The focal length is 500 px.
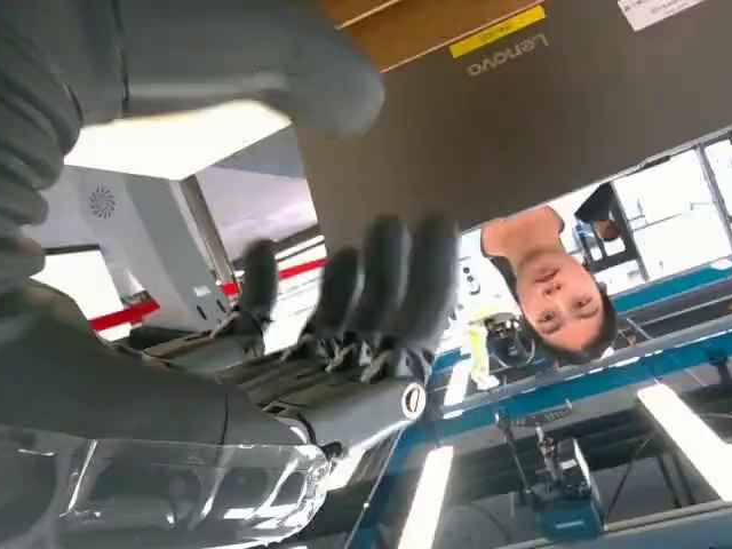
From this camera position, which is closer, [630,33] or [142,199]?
[630,33]

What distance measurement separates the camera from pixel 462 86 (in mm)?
378

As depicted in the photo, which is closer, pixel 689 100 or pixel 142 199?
pixel 689 100

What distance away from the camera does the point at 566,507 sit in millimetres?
2238

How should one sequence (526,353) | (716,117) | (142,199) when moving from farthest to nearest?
(526,353)
(142,199)
(716,117)

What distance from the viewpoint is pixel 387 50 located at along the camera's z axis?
26.9cm

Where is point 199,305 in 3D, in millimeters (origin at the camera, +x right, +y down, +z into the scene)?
(-492, 94, 1477)

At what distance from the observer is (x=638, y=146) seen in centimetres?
32.1

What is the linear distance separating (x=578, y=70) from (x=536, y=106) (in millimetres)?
39

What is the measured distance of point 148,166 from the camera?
67.2cm

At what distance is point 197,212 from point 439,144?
73.60 inches

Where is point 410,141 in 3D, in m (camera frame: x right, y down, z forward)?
(0.034, -0.103, 0.381)

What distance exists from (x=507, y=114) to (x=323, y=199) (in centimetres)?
15.3

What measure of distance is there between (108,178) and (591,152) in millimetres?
1453

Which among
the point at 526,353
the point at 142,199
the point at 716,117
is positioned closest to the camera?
the point at 716,117

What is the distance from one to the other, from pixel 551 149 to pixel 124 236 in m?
1.395

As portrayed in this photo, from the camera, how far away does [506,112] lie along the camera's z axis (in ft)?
1.181

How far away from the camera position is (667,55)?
0.329 metres

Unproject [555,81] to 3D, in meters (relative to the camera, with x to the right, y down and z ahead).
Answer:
(0.137, -0.139, 0.353)

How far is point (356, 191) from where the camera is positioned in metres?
0.386

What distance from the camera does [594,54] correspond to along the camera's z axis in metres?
0.347

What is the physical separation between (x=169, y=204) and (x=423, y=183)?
4.462 ft
